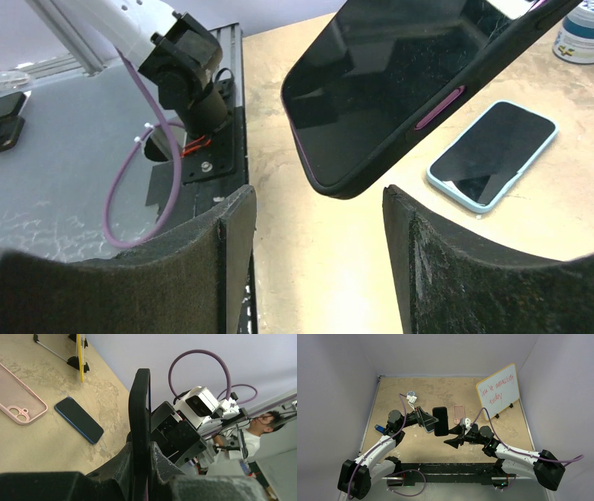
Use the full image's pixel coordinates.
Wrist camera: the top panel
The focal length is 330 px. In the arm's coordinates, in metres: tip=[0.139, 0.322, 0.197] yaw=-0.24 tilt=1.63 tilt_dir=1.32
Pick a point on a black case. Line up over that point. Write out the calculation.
Black case: pixel (450, 95)
Going straight down, the gripper lands at: (319, 190)
Error right in the picture ≈ 0.050 m
Error up in the picture ≈ -0.012 m, ignoring height (the point only appears above the landing spot because of the viewpoint)
Picture right, in the arm's axes = (cos(yaw), sin(yaw)) = (cos(-0.24), sin(-0.24)) = (0.971, -0.238)
Picture up, in the arm's axes = (-sin(yaw), cos(yaw)) = (0.238, 0.971)
Move = error right × picture right + error up × picture up = 0.050 × (0.971, -0.238) + (-0.012) × (0.238, 0.971) = (0.046, -0.024) m
New position = tip + move = (0.139, 0.322) + (0.046, -0.024) = (0.185, 0.298) m
Length of the move = √(0.046² + (-0.024)²) = 0.052 m
Already lined up (within 0.02 m)? 0.052 ≥ 0.02, so no
